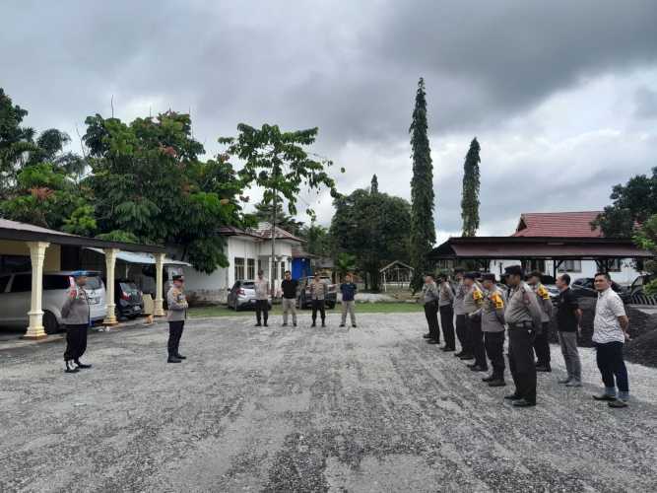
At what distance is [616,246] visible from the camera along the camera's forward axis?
2228cm

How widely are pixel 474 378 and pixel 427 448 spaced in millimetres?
3261

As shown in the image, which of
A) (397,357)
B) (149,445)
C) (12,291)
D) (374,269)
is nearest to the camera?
(149,445)

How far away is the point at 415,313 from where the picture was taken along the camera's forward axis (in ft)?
65.8

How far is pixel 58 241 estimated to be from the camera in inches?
477

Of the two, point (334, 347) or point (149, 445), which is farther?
point (334, 347)

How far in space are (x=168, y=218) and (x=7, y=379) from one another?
1532cm

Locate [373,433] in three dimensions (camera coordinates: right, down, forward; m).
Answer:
(0.45, 1.85, 4.62)

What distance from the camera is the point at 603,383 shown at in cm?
648

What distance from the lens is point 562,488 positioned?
345 cm

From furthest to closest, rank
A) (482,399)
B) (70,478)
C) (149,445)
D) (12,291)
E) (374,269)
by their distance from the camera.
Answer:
(374,269), (12,291), (482,399), (149,445), (70,478)

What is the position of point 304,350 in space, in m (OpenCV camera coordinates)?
(-0.49, 2.16, 9.73)

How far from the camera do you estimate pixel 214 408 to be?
5512 millimetres

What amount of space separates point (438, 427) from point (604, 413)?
2.12 m

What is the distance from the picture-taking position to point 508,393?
20.4 ft

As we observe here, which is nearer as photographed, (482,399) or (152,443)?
(152,443)

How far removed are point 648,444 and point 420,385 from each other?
9.46 feet

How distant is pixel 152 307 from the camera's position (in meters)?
17.8

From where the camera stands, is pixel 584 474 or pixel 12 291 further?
pixel 12 291

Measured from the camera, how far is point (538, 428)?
481 centimetres

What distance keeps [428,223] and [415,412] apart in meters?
29.9

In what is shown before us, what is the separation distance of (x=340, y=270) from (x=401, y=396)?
38744 millimetres

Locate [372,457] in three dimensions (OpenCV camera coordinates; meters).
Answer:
(0.38, 1.81, 4.00)
